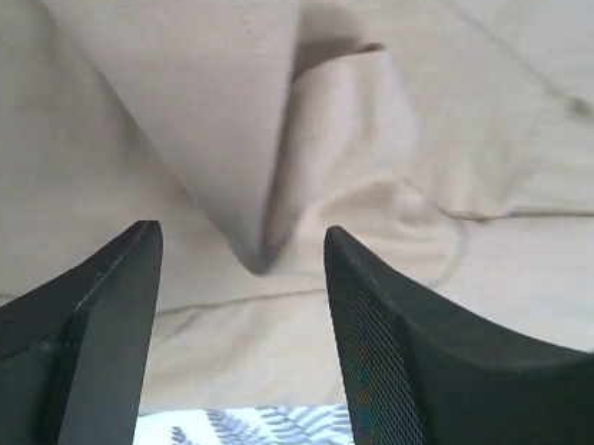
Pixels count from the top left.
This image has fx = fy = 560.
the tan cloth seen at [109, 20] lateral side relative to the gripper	left
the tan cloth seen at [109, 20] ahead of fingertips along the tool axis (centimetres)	3.1
